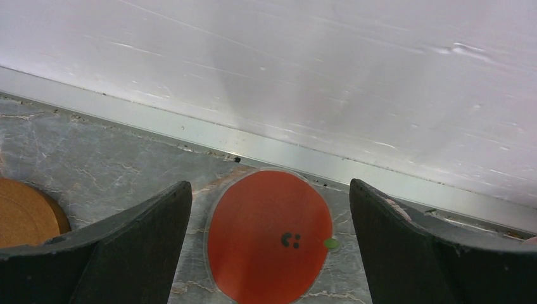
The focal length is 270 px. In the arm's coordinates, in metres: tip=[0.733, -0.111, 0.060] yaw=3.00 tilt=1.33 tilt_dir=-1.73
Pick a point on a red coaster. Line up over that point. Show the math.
Red coaster: at (271, 221)
Going straight down, the gripper lands at: (265, 204)
Offset right in the picture ≈ 0.004 m
Offset up in the picture ≈ -0.012 m
Picture right, in the arm's axes = (cos(yaw), sin(yaw)) = (cos(3.00), sin(3.00)) = (-0.990, 0.141)
Picture up, in the arm's axes = (-sin(yaw), cos(yaw)) = (-0.141, -0.990)
Move = offset right × picture right + offset up × picture up = 0.004 × (-0.990, 0.141) + (-0.012) × (-0.141, -0.990) = (-0.002, 0.012) m
New position = tip + move = (0.733, -0.111) + (-0.002, 0.012) = (0.731, -0.099) m
Length of the move = √((-0.002)² + 0.012²) = 0.012 m
Lined up before the move (within 0.02 m)? 0.012 < 0.02, so yes
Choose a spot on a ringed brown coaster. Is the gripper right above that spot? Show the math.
Ringed brown coaster: at (34, 221)
Going straight down, the gripper lands at: (265, 204)
Offset right in the picture ≈ -0.135 m
Offset up in the picture ≈ -0.015 m
Picture right, in the arm's axes = (cos(yaw), sin(yaw)) = (cos(3.00), sin(3.00)) = (-0.990, 0.141)
Picture up, in the arm's axes = (-sin(yaw), cos(yaw)) = (-0.141, -0.990)
Move = offset right × picture right + offset up × picture up = -0.135 × (-0.990, 0.141) + (-0.015) × (-0.141, -0.990) = (0.136, -0.004) m
New position = tip + move = (0.733, -0.111) + (0.136, -0.004) = (0.869, -0.115) m
Length of the move = √(0.136² + (-0.004)²) = 0.136 m
Lined up (within 0.02 m)? 0.136 ≥ 0.02, so no
